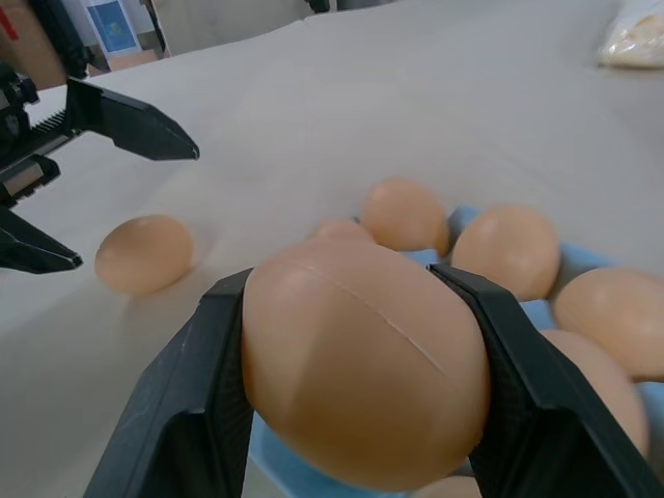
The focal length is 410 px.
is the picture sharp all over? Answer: no, it's a bit soft, and the background is blurrier than the egg up front.
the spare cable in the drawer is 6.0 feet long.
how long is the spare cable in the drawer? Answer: it's 6.0 feet long.
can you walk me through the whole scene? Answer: a dark gripper is holding a brown egg up close to the camera, above a blue tray with more brown eggs in it. another egg sits by itself on the pale table to the left, near a second black gripper. there's some clutter in the background, including something brown that looks like cardboard and a clear bag at the upper right.
2.6 centimeters: is the spot at [326, 359] farther than that from the camera? Answer: Yes.
Taking depth into account, what's the distance between the spot at [29, 225] and the spot at [326, 359]? Use a full sentence. Answer: The distance separating the spot at [29, 225] and the spot at [326, 359] is roughly 15 centimeters.
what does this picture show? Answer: it shows a gripper holding a brown egg over a blue tray of eggs on a pale tabletop, with another black gripper off to the left.
